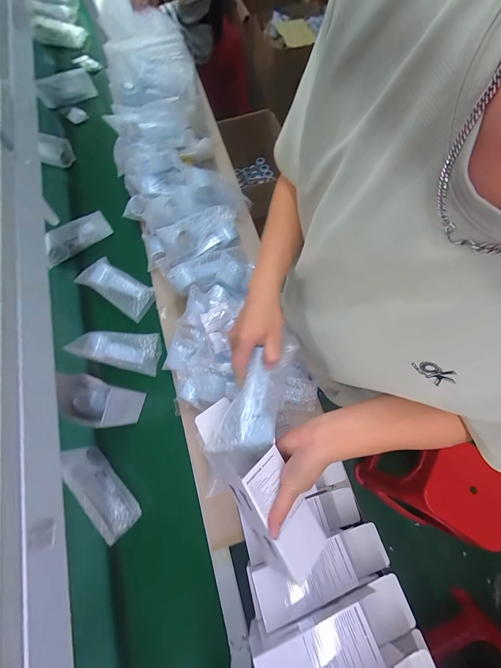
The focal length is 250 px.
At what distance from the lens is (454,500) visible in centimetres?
85.6

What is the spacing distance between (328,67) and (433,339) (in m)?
0.237

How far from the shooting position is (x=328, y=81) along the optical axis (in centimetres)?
20.0

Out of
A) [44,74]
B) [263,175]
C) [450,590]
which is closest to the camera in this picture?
[44,74]

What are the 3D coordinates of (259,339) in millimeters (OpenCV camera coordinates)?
(13, 8, 346)

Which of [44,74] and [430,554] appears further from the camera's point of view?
[430,554]

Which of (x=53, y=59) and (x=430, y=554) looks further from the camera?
(x=430, y=554)

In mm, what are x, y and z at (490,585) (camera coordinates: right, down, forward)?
(1102, 1156, 1143)

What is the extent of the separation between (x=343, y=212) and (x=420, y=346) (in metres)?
0.144

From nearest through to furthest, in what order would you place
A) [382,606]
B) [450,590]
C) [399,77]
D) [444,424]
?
[399,77]
[444,424]
[382,606]
[450,590]

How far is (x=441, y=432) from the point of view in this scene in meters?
0.321

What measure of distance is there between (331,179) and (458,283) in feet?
0.472

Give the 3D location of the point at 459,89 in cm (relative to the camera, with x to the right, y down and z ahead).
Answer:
(11.8, -13.8, 14.1)

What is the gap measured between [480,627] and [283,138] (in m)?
1.854

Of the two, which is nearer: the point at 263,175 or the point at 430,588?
the point at 430,588

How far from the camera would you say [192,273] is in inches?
23.87

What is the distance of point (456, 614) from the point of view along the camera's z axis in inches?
41.25

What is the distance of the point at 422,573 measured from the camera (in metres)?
1.184

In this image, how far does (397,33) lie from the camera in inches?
6.30

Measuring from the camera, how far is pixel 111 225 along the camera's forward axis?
760 millimetres

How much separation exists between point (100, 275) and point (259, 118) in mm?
1506

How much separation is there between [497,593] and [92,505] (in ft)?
5.771

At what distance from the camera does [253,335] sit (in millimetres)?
339
